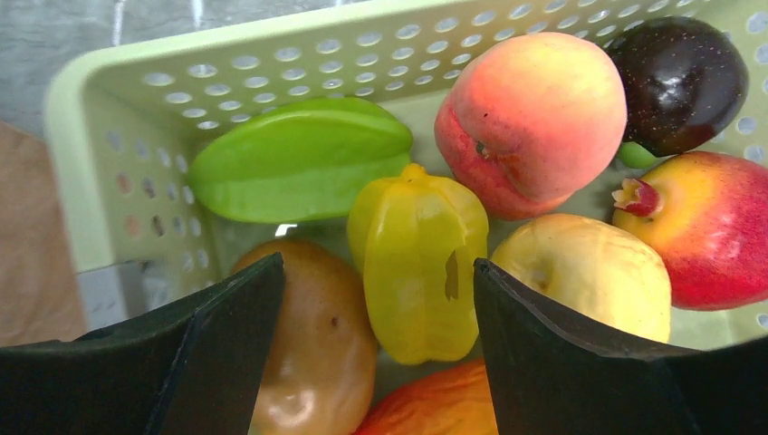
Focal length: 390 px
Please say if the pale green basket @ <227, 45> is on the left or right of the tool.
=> left
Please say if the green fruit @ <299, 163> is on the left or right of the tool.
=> left
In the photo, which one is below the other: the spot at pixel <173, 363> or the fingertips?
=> the spot at pixel <173, 363>
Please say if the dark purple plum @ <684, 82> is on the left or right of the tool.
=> right
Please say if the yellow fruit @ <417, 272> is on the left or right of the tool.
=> right
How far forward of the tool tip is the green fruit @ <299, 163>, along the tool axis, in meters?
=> about 0.035m
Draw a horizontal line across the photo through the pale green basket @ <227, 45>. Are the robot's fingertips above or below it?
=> below
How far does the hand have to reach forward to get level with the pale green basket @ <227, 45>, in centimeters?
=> about 4.0cm
